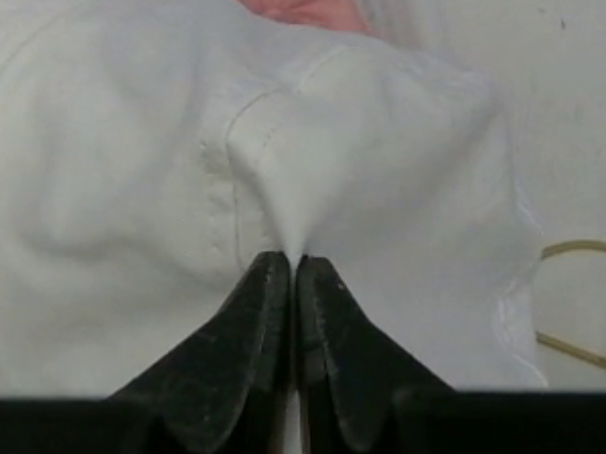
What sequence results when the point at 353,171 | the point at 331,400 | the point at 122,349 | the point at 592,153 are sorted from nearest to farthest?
the point at 331,400 < the point at 353,171 < the point at 122,349 < the point at 592,153

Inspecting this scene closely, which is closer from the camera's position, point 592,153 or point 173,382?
point 173,382

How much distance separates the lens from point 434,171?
0.167 m

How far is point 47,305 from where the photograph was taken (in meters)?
0.181

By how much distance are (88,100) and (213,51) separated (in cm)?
3.1

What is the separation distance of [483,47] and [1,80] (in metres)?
0.394

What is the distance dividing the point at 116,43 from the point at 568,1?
43.6 cm

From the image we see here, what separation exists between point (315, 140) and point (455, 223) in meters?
0.036

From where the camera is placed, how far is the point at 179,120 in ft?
0.563

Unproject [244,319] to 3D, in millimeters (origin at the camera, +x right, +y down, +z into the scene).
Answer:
(-8, 12, 109)

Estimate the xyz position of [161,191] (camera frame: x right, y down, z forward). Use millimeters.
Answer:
(-30, -8, 170)

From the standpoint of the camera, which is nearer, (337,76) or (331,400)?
(331,400)

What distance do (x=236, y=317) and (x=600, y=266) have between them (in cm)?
44.4

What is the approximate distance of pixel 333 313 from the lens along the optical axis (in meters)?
0.111

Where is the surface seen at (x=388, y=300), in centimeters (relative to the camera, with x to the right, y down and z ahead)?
(1.7, 1.5, 16.3)

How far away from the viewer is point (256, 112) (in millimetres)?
161

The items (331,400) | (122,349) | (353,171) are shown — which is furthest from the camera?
(122,349)

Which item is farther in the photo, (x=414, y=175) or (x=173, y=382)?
(x=414, y=175)

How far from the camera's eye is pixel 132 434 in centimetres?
3.9

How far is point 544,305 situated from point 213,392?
442 mm

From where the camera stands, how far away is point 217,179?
0.540 feet

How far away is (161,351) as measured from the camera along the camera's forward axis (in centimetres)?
17.6

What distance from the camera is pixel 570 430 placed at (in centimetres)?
3.3
